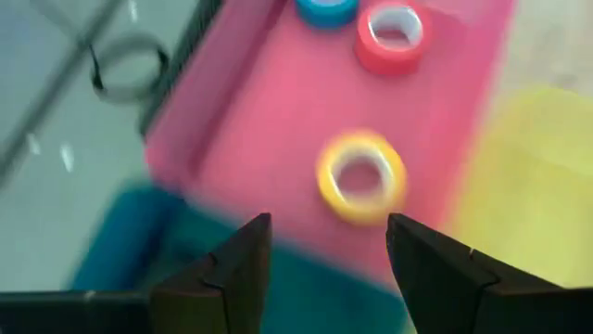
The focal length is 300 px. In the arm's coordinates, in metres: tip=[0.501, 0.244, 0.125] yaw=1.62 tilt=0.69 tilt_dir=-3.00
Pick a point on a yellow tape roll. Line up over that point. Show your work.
Yellow tape roll: pixel (361, 176)
Spot straight below the gripper: (325, 248)
Gap right in the image ≈ 0.029 m
Gap up in the image ≈ 0.053 m
Image right, in the arm's axes = (cos(yaw), sin(yaw)) = (cos(1.62), sin(1.62)) = (-0.049, 0.999)
Image up, in the arm's axes = (-sin(yaw), cos(yaw)) = (-0.999, -0.049)
Move = gap right * image right + gap up * image up = 0.029 * (-0.049, 0.999) + 0.053 * (-0.999, -0.049) = (-0.054, 0.026) m
Goal = tip + move = (0.501, 0.244) + (-0.054, 0.026) = (0.447, 0.270) m
Distance to move = sqrt((-0.054)^2 + 0.026^2) = 0.060 m
Lined up to begin with (within 0.02 m)? 0.060 >= 0.02, so no
